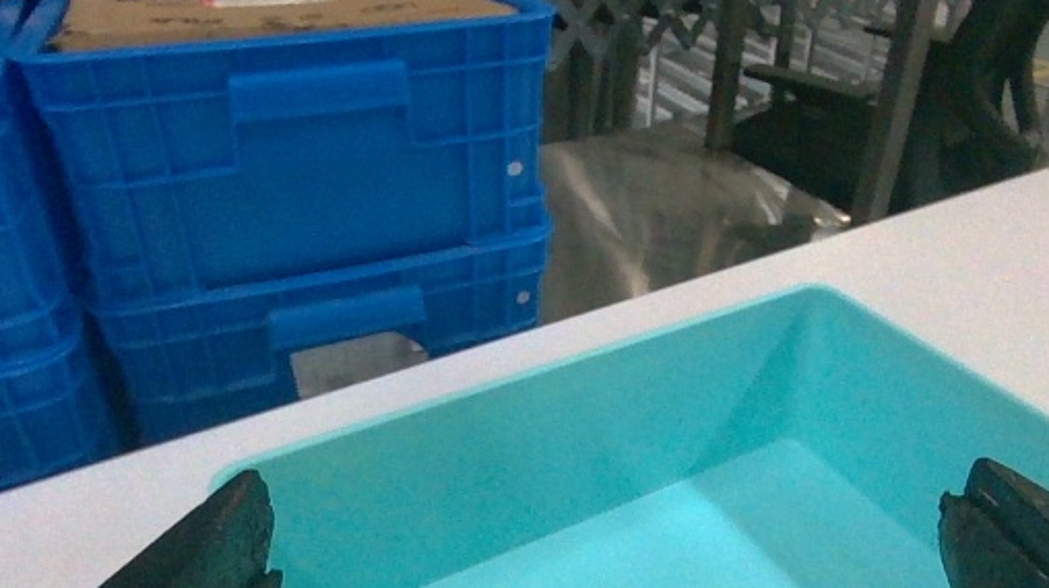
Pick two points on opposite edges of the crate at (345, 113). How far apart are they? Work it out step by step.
Real size: about 29.9 cm
Edge pixels: (58, 156), (542, 84)
Size in the image = sqrt((542 - 58)^2 + (156 - 84)^2) = 489 px
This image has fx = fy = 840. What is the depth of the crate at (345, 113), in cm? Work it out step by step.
Distance = focal length * real size / size in the image = 840 * 29.9 / 489 = 51.4 cm
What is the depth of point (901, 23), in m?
1.159
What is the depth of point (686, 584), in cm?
39.7
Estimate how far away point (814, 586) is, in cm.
39.6
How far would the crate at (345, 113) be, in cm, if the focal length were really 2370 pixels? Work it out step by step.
Distance = focal length * real size / size in the image = 2370 * 29.9 / 489 = 144.9 cm
